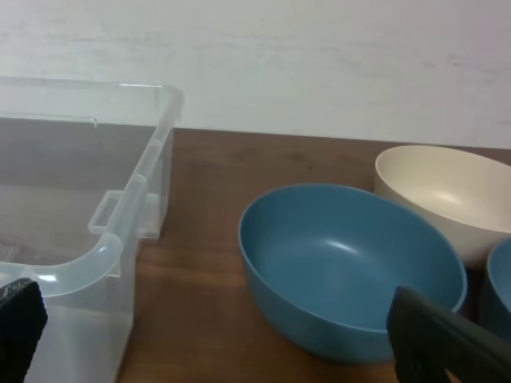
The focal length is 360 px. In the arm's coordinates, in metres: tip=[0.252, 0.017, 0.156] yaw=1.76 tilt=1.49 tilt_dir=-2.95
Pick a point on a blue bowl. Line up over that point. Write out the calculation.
Blue bowl: pixel (336, 245)
Going straight down, the gripper lands: below the image
Error right in the image ≈ 0.120 m
Error up in the image ≈ 0.214 m
Image right, in the arm's axes = (cos(yaw), sin(yaw)) = (cos(1.76), sin(1.76)) = (-0.188, 0.982)
Image up, in the arm's axes = (-sin(yaw), cos(yaw)) = (-0.982, -0.188)
Move = error right * image right + error up * image up = 0.120 * (-0.188, 0.982) + 0.214 * (-0.982, -0.188) = (-0.233, 0.078) m
Goal = tip + move = (0.252, 0.017) + (-0.233, 0.078) = (0.019, 0.095) m
Length of the move = sqrt((-0.233)^2 + 0.078^2) = 0.246 m
Already lined up (within 0.02 m)? 0.246 >= 0.02, so no
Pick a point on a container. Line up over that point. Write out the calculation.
Container: pixel (15, 165)
Going straight down, the gripper lands: below the image
Error right in the image ≈ -0.237 m
Error up in the image ≈ 0.314 m
Image right, in the arm's axes = (cos(yaw), sin(yaw)) = (cos(1.76), sin(1.76)) = (-0.188, 0.982)
Image up, in the arm's axes = (-sin(yaw), cos(yaw)) = (-0.982, -0.188)
Move = error right * image right + error up * image up = -0.237 * (-0.188, 0.982) + 0.314 * (-0.982, -0.188) = (-0.264, -0.292) m
Goal = tip + move = (0.252, 0.017) + (-0.264, -0.292) = (-0.012, -0.275) m
Length of the move = sqrt((-0.264)^2 + (-0.292)^2) = 0.394 m
Already lined up (within 0.02 m)? 0.394 >= 0.02, so no
